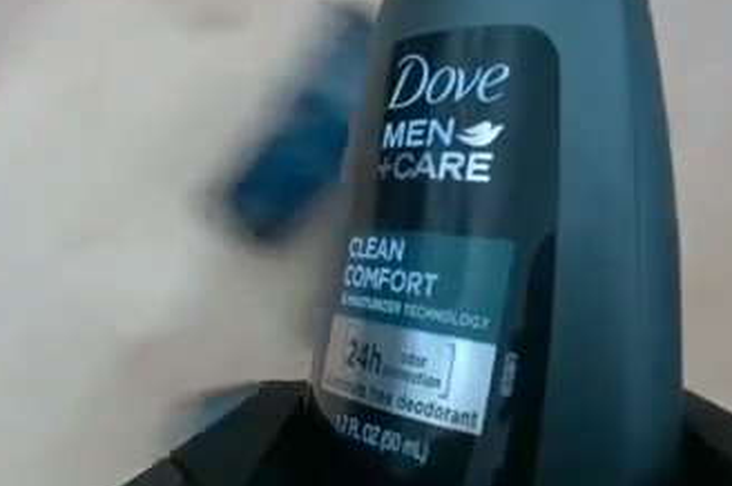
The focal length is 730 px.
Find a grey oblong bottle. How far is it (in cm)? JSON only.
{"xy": [498, 395], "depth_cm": 7.5}
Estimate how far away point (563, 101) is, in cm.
7.6
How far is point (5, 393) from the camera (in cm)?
22.4
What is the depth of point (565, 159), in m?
0.075
